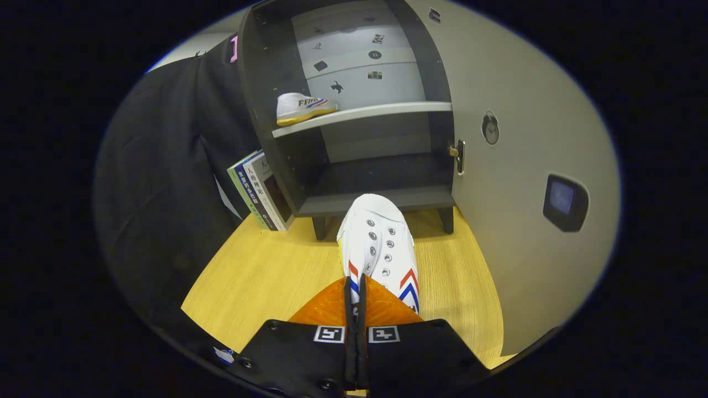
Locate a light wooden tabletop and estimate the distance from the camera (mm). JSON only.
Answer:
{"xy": [266, 276], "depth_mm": 366}

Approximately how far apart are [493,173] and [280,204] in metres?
0.49

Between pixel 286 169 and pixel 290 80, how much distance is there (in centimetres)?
28.2

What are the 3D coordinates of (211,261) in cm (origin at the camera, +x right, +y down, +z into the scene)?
(-50.9, 21.7, 44.0)

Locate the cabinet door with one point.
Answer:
(531, 182)

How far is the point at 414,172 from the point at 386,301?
0.40m

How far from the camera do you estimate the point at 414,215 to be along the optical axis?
452 mm

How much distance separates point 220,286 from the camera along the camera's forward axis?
0.35 meters

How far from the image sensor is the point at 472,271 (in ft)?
0.93

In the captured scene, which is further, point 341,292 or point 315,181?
point 315,181

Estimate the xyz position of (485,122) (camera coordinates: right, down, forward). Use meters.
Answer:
(0.147, -0.111, 0.150)

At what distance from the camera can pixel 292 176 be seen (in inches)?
14.24

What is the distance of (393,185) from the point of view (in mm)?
400

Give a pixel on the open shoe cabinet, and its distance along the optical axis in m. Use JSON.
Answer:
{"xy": [354, 166], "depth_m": 0.531}

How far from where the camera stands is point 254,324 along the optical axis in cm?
25.9

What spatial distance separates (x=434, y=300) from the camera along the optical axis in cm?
26.0

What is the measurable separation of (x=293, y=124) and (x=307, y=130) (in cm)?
17.1

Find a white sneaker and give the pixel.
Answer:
(379, 243)

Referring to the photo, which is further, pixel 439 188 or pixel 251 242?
pixel 251 242

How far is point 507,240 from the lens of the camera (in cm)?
16.0

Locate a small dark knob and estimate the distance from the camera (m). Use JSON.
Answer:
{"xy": [461, 158], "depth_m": 0.243}

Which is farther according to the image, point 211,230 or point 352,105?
point 211,230
